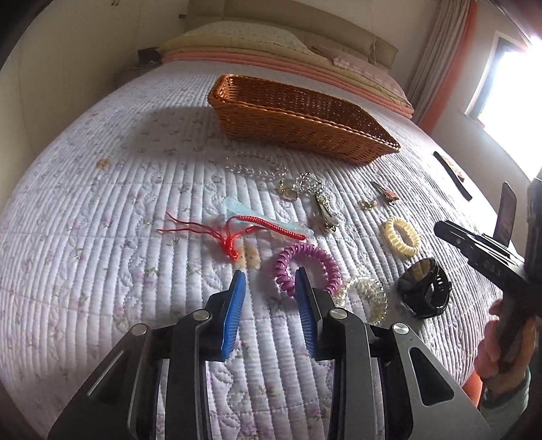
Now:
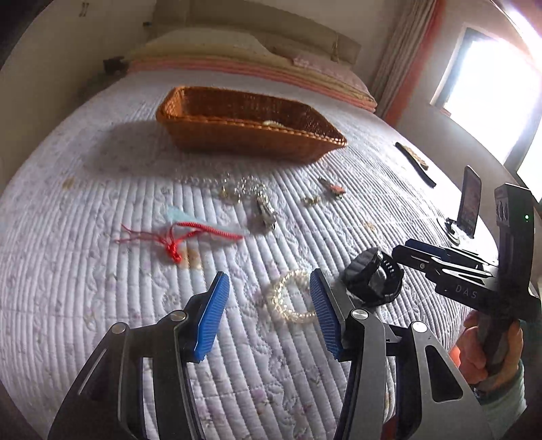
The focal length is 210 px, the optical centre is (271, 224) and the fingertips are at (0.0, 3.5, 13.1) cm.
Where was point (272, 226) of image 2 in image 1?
[333, 228]
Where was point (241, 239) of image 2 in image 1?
[303, 240]
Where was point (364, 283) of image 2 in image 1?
[420, 294]
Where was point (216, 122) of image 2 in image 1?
[275, 111]
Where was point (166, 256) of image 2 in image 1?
[219, 252]
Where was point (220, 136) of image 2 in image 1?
[276, 126]
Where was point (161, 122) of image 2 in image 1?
[212, 106]
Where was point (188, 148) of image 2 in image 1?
[239, 137]
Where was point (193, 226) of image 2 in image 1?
[252, 221]
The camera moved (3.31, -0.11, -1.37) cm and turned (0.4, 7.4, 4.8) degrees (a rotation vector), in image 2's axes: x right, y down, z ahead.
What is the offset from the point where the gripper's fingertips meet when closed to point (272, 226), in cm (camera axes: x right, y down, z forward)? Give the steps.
Match in image 1: (333, 228)
Lens distortion: small
Corrected for the turn = (333, 228) rotated by (-0.4, -7.4, -4.8) degrees = (305, 225)
Disparity in x = 305 − 272 = 33 px
Pixels from centre = 305 − 271 = 34 px
Depth = (focal length × move right − pixels from centre × move ahead) / disparity = (210 × 3.31 − 34 × (-1.37)) / 33 = (695.1 − (-46.58)) / 33 = 741.68 / 33 = 22.5 cm
Right of the camera = (x − centre x) × depth / focal length = (272 − 271) × 22.5 / 210 = 0.1 cm
Down from the camera = (y − centre y) × depth / focal length = (226 − 224) × 22.5 / 210 = 0.2 cm
From the fingertips = (right, down, depth) − fingertips = (0.1, 0.2, 22.5) − (0.0, 3.5, 13.1) = (0.1, -3.3, 9.4) cm
Between the fingers? no
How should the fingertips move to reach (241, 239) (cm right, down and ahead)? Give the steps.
Match in image 1: (303, 240)
Lens distortion: small
Corrected for the turn = (303, 240) rotated by (-0.4, -7.4, -4.8) degrees = (277, 240)
Disparity in x = 277 − 241 = 36 px
Pixels from centre = 277 − 271 = 6 px
Depth = (focal length × move right − pixels from centre × move ahead) / disparity = (210 × 3.31 − 6 × (-1.37)) / 36 = (695.1 − (-8.22)) / 36 = 703.32 / 36 = 19.5 cm
Right of the camera = (x − centre x) × depth / focal length = (241 − 271) × 19.5 / 210 = -2.8 cm
Down from the camera = (y − centre y) × depth / focal length = (239 − 224) × 19.5 / 210 = 1.4 cm
From the fingertips = (right, down, depth) − fingertips = (-2.8, 1.4, 19.5) − (0.0, 3.5, 13.1) = (-2.8, -2.1, 6.4) cm
Between the fingers? no
